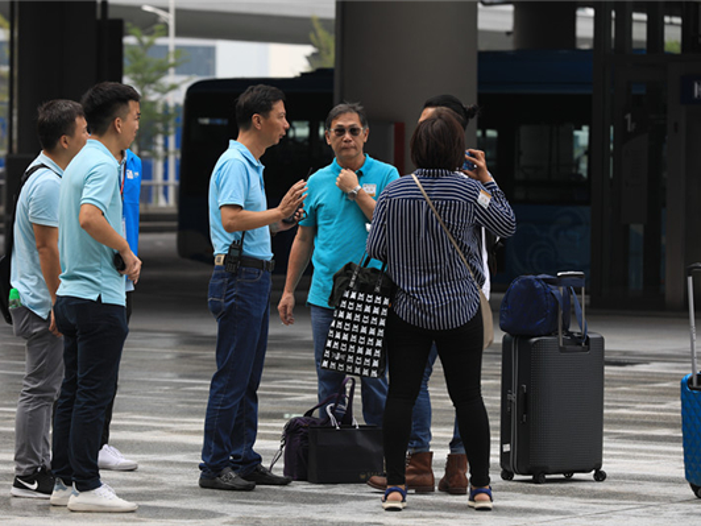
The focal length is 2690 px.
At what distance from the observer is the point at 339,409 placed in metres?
13.5

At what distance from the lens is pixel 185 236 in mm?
46421

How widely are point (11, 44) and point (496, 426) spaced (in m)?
38.5

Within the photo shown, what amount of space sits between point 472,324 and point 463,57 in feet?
67.4

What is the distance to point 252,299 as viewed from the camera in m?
13.0

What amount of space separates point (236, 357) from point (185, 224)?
110ft

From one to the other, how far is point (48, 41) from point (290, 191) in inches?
1569

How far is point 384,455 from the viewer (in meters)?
12.7

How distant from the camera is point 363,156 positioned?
1357cm

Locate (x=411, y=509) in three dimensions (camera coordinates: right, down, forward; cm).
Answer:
(28, 114, 1239)

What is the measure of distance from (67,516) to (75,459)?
0.84 ft

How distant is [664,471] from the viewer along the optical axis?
14.5 meters

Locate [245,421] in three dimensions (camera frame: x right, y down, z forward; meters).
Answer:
(-0.53, 0.79, 13.48)

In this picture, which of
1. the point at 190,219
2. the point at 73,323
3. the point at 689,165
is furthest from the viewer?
the point at 190,219

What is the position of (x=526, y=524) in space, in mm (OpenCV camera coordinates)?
(768, 1139, 11738)

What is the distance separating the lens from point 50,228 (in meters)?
12.8

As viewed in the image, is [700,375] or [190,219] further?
[190,219]

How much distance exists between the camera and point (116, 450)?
14.9 meters

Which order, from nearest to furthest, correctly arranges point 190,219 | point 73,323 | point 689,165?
point 73,323
point 689,165
point 190,219

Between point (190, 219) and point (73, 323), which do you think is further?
point (190, 219)

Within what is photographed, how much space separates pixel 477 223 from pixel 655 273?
934 inches

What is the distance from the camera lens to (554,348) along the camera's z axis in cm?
1343

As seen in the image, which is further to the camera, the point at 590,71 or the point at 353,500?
the point at 590,71
